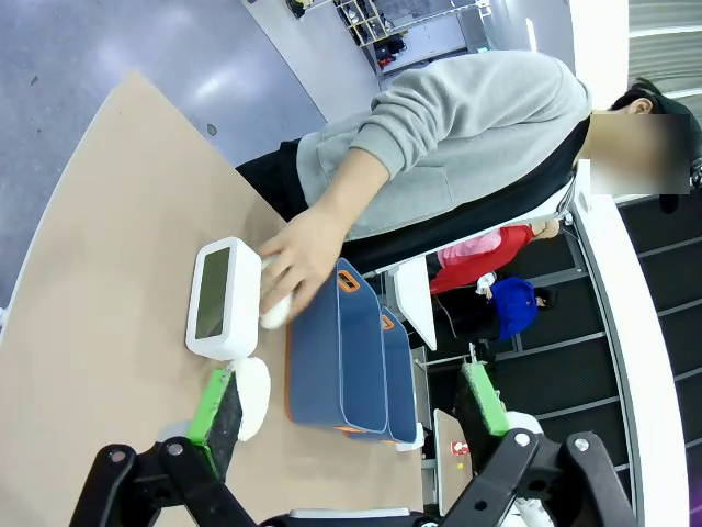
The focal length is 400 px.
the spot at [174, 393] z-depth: 0.39 m
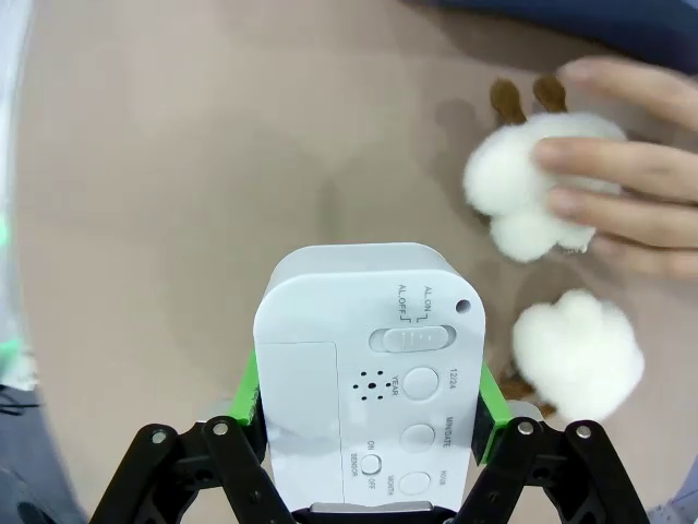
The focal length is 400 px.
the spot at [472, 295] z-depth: 0.10 m
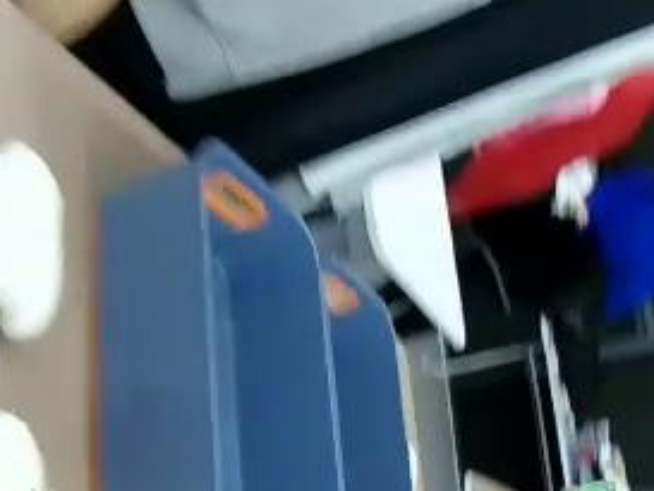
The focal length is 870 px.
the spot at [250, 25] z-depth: 0.70 m
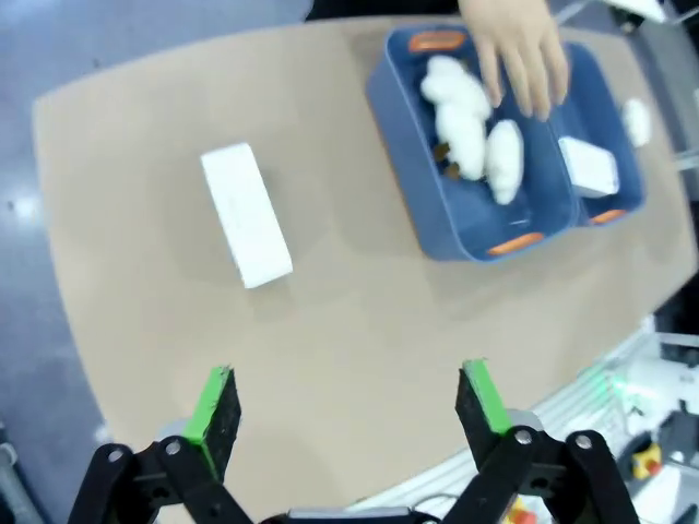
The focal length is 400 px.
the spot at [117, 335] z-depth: 0.37 m
